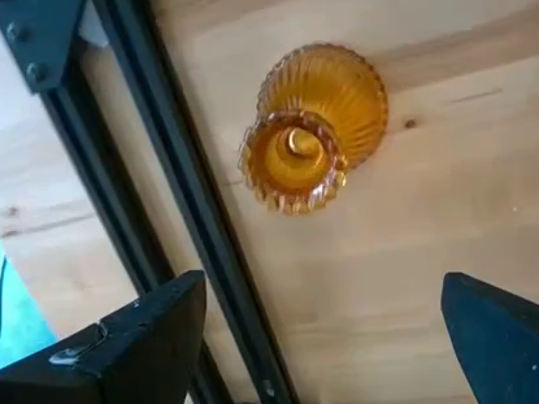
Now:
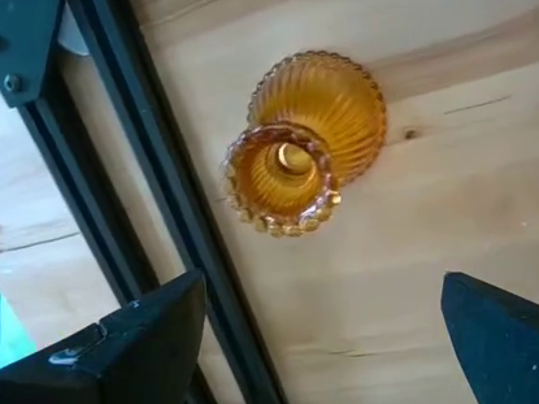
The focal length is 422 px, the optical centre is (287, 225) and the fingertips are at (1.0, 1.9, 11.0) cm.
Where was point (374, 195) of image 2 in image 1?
[376, 180]
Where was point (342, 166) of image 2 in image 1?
[347, 150]
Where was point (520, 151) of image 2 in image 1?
[512, 140]
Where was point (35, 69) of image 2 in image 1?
[57, 58]
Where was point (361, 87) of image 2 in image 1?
[365, 78]
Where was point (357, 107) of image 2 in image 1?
[361, 96]
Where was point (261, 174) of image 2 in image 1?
[273, 157]
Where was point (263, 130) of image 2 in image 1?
[276, 116]
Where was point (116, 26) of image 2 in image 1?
[134, 19]
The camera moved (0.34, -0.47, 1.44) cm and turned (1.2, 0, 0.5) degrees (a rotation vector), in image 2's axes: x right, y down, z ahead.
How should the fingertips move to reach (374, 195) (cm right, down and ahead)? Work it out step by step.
Same point in image 1: (376, 180)
Lens distortion: small
With the camera's turn undone = (376, 180) rotated by (-1.2, 0, -0.5) degrees = (375, 188)
Parallax in y = 188 - 195 = -7 px, too small to triangulate
Depth ~ 22.0 cm
Right of the camera = (x - centre x) * depth / focal length = (374 - 287) * 22.0 / 422 = 4.5 cm
Down from the camera = (y - centre y) * depth / focal length = (195 - 225) * 22.0 / 422 = -1.6 cm
Offset = (right, down, depth) - fingertips = (4.5, -1.6, 22.0) - (1.0, 1.9, 11.0) = (3.5, -3.5, 11.0) cm
Between the fingers? no
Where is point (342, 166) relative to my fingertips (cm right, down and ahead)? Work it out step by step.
Same point in image 1: (347, 150)
Lens distortion: small
With the camera's turn undone = (347, 150) rotated by (-1.2, 0, -0.5) degrees = (346, 159)
Parallax in y = 159 - 166 = -7 px, too small to triangulate
Depth ~ 15.9 cm
Right of the camera = (x - centre x) * depth / focal length = (342 - 287) * 15.9 / 422 = 2.1 cm
Down from the camera = (y - centre y) * depth / focal length = (166 - 225) * 15.9 / 422 = -2.2 cm
Offset = (right, down, depth) - fingertips = (2.1, -2.2, 15.9) - (1.0, 1.9, 11.0) = (1.1, -4.1, 4.9) cm
Between the fingers? no
